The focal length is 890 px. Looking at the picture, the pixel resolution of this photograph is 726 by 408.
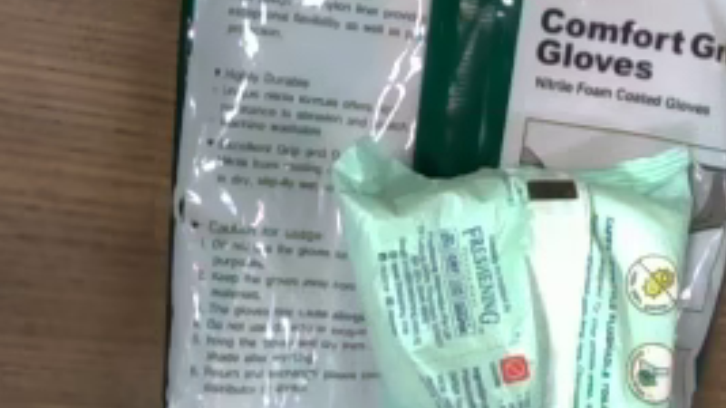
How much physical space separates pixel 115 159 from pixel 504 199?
0.10 m

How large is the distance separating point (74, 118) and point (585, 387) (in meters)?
0.13

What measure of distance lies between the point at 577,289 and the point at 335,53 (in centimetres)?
7.4

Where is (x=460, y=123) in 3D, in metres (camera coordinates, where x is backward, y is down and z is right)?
(-0.200, -0.018, 0.023)

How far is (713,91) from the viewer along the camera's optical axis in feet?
0.63

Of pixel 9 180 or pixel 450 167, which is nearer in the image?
pixel 450 167

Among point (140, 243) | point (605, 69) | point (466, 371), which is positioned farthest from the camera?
point (140, 243)

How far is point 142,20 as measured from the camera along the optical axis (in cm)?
22.1

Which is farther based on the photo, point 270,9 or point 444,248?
point 270,9

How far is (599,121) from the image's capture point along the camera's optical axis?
19.6cm

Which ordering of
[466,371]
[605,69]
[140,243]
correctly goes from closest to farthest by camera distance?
1. [466,371]
2. [605,69]
3. [140,243]

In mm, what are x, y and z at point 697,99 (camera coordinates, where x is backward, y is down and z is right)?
(-194, -24, 76)

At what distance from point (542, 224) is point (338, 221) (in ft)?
0.15

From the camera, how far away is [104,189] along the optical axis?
22.4 centimetres

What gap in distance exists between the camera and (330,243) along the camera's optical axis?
201mm

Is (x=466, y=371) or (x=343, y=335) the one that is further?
(x=343, y=335)

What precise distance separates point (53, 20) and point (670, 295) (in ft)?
0.50

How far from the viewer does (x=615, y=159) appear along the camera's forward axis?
7.71 inches

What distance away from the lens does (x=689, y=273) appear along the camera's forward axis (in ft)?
0.64

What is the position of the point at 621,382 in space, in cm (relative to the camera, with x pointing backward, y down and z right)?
(-17.7, 3.7, 5.4)

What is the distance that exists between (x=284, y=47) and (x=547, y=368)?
8.9 centimetres

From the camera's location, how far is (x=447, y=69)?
0.20 metres

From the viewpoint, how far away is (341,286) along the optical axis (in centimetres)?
20.1
